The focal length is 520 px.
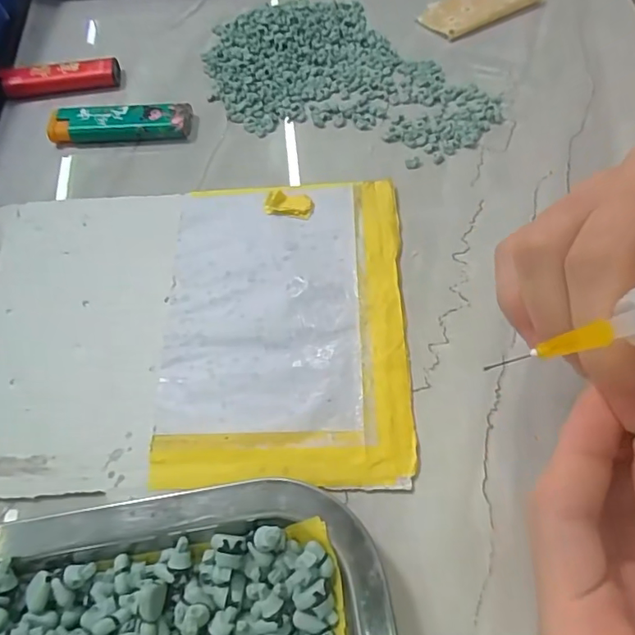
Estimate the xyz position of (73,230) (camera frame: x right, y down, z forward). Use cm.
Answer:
(-12.8, -4.6, 27.3)

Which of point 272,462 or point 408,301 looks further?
point 408,301

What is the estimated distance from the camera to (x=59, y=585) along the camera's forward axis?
0.577 feet

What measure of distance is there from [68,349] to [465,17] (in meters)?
0.31

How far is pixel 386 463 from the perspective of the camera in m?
0.21

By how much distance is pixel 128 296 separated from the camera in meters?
0.25

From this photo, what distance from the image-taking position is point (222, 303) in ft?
0.80

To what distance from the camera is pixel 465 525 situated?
0.642 feet

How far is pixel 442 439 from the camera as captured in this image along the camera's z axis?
0.21 meters

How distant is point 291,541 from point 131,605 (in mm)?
56

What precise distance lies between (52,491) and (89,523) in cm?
3.5

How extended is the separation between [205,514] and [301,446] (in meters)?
0.05

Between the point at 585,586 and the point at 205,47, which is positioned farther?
the point at 205,47

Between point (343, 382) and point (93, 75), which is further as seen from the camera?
point (93, 75)

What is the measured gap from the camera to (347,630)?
17.1 cm

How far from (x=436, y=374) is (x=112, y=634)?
0.15 metres

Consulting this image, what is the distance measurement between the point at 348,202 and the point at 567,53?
0.590 feet

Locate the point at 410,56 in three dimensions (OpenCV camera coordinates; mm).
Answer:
(57, -160, 319)

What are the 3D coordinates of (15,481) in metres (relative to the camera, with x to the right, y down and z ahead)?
(-0.123, 0.067, 0.212)

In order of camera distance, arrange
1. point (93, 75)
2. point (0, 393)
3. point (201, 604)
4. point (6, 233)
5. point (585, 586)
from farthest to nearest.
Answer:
point (93, 75) > point (6, 233) > point (0, 393) > point (201, 604) > point (585, 586)

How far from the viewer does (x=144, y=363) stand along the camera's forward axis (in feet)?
0.76

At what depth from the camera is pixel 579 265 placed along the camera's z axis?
0.13 m

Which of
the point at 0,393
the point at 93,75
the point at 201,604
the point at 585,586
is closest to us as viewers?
the point at 585,586
